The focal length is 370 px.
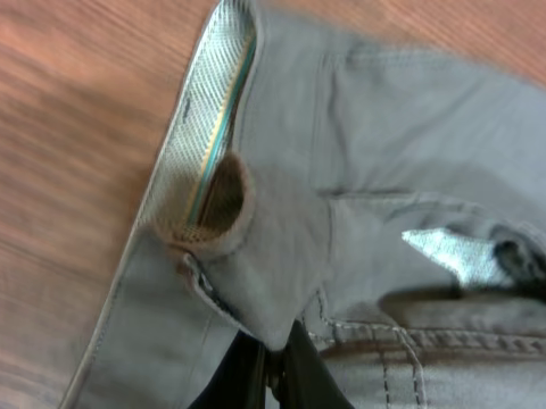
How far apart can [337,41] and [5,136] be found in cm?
14.8

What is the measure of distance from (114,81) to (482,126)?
0.182 m

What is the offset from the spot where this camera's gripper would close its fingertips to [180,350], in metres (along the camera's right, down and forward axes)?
(-0.040, 0.029, 0.063)

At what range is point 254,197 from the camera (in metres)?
0.159

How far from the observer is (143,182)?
15.6 cm

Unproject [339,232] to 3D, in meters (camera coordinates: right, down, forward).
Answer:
(0.031, 0.013, 0.172)

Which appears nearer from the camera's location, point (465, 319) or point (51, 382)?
point (51, 382)

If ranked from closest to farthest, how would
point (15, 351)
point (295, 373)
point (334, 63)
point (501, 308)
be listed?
point (295, 373) → point (15, 351) → point (334, 63) → point (501, 308)

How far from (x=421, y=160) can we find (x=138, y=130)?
13.5 cm

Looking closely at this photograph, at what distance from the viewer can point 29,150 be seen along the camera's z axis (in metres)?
0.146

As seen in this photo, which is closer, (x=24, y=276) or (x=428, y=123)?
(x=24, y=276)

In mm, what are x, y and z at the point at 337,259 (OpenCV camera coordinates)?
(30, 26, 172)

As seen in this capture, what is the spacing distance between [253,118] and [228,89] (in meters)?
0.017

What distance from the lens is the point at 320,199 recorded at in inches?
6.74

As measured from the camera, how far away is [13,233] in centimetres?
14.5

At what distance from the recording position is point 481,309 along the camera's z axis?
0.195 meters

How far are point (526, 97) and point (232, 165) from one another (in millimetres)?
168

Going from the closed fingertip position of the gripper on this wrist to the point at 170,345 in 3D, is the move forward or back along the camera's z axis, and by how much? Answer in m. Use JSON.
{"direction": "forward", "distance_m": 0.062}

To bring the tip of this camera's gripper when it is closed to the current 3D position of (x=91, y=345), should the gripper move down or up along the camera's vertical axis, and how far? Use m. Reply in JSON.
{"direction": "down", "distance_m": 0.024}

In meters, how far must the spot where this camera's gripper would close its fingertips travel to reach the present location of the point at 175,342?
0.079

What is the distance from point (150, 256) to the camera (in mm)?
155

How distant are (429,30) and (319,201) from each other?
0.356 feet

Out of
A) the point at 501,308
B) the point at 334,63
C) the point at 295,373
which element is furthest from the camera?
the point at 501,308

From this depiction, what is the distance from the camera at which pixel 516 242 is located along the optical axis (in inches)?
7.94

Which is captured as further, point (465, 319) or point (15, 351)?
point (465, 319)

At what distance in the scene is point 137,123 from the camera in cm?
15.6

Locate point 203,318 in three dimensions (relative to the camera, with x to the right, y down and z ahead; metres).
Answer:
(-0.030, 0.050, 0.160)
